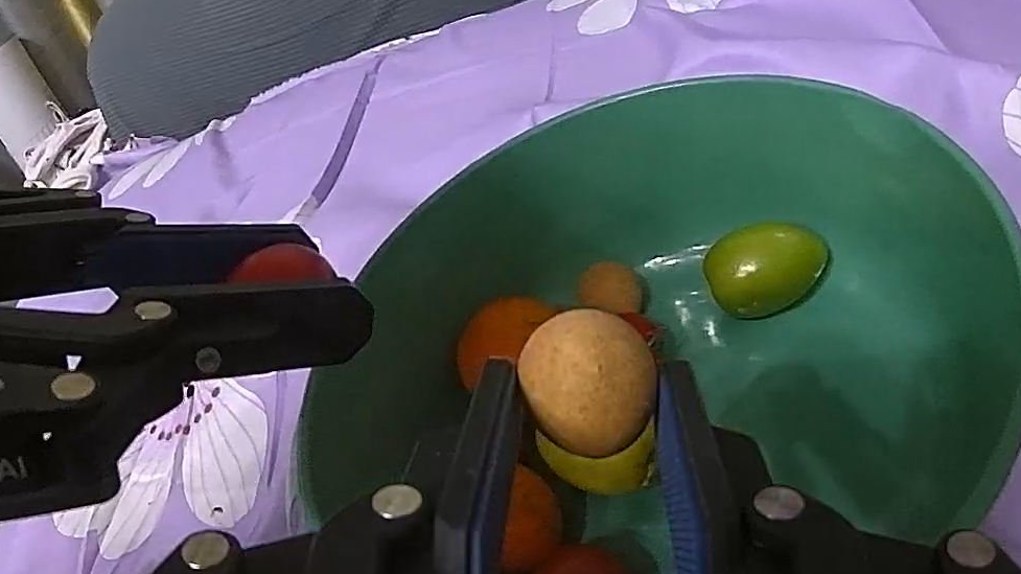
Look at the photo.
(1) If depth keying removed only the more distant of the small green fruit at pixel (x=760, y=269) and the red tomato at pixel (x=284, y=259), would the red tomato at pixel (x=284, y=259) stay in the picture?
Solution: yes
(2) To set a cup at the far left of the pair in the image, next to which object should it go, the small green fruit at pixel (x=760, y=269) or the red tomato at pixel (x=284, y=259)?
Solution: the red tomato
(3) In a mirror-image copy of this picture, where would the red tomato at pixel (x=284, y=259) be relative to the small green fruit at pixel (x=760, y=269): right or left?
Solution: right
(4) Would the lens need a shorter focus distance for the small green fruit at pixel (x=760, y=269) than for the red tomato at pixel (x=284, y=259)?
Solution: no
